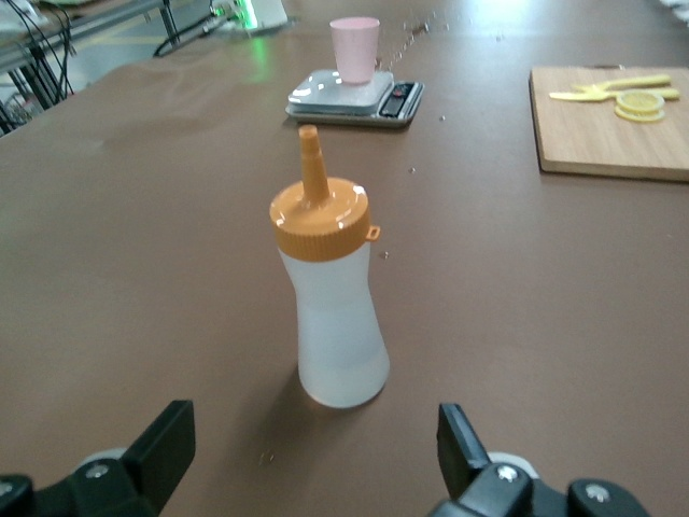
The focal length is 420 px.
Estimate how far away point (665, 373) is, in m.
0.304
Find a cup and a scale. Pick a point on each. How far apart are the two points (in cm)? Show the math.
Cup: pixel (355, 35), depth ≈ 61.4 cm
Scale: pixel (383, 102), depth ≈ 65.3 cm
Difference in the image plane ≈ 9.7 cm
Depth difference = 65.3 - 61.4 = 3.9 cm
Total distance = √(difference in the image plane² + depth difference²) = √(9.7² + 3.9²) = 10.5 cm
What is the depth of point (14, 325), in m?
0.392
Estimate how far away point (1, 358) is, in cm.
36.5
